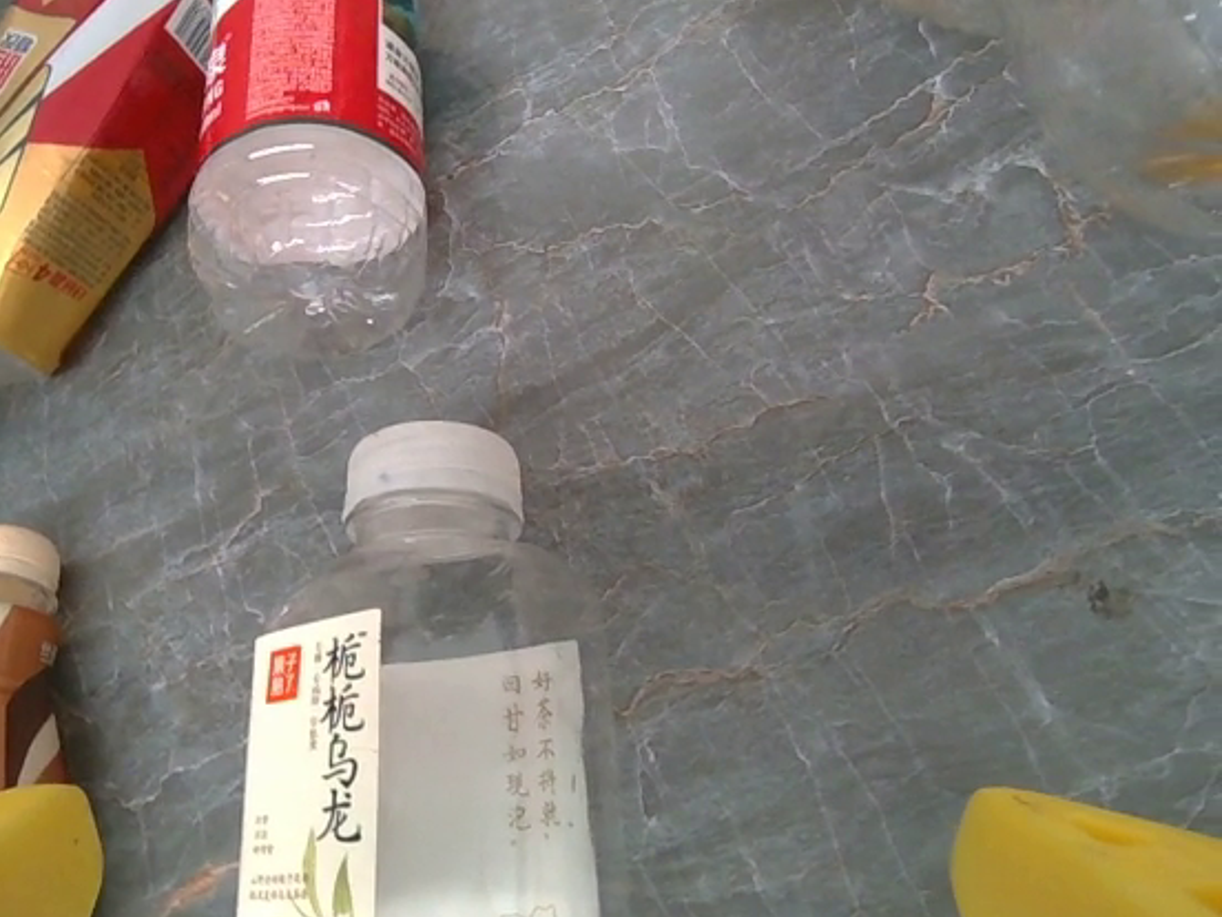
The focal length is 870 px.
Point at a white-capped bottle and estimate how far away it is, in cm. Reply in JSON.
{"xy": [308, 193], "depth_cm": 21.3}
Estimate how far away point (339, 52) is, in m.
0.230
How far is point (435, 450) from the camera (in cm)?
18.5
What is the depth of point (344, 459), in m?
0.247
